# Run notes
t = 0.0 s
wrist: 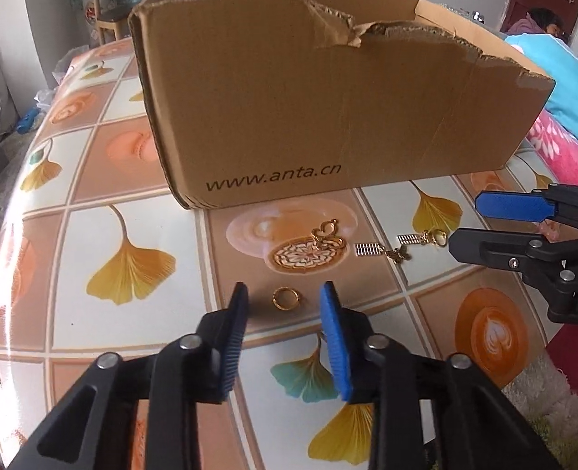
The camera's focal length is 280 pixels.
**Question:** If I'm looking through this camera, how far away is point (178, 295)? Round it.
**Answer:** 0.13 m

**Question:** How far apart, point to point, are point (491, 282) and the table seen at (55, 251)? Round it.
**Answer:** 0.28 m

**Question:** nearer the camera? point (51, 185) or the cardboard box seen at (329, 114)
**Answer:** the cardboard box seen at (329, 114)

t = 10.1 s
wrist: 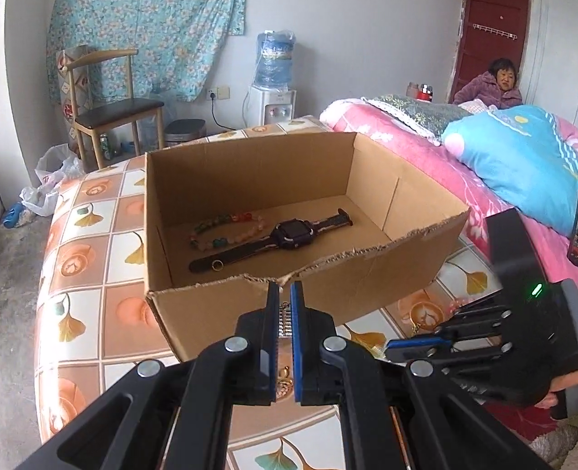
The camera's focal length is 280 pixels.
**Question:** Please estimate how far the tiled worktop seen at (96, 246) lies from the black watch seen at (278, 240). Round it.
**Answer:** 0.25 m

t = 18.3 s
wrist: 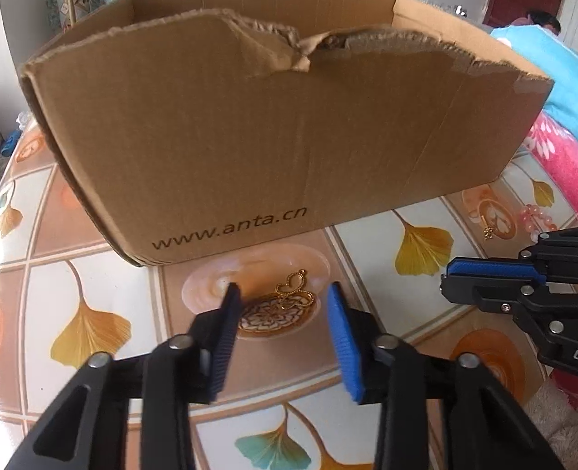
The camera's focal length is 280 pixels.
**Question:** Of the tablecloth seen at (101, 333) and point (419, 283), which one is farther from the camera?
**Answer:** point (419, 283)

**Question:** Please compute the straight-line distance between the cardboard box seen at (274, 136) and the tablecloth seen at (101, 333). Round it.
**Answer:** 0.12 m

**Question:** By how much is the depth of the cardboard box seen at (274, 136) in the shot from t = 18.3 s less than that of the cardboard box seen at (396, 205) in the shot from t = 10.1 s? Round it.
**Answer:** 0.26 m

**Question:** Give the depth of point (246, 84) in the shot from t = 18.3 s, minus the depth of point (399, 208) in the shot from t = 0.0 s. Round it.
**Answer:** -0.10 m

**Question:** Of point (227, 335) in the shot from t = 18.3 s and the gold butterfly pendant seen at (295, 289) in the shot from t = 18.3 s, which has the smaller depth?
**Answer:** point (227, 335) in the shot from t = 18.3 s

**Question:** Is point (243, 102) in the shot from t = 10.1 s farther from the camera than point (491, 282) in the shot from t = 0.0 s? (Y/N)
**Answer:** Y

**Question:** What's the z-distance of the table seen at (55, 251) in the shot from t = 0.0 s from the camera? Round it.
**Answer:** 0.13 m

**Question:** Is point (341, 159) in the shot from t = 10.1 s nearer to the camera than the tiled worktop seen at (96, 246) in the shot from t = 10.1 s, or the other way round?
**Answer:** the tiled worktop seen at (96, 246) in the shot from t = 10.1 s

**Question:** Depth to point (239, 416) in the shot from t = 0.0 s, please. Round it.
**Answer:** 0.10 m

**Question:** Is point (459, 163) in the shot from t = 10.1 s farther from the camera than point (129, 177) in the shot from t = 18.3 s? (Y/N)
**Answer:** Y

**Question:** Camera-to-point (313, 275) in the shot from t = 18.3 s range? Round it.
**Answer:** 0.14 m

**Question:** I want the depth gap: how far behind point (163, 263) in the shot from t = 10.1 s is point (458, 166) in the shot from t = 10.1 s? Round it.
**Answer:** 0.31 m

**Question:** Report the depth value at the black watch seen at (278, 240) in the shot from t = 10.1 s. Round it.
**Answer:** 0.34 m

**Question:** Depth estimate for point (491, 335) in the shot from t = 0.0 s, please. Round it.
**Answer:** 0.13 m

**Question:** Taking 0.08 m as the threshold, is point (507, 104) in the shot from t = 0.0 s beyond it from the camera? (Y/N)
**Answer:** Y

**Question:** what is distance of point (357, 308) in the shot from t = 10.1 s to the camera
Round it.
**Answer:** 0.26 m

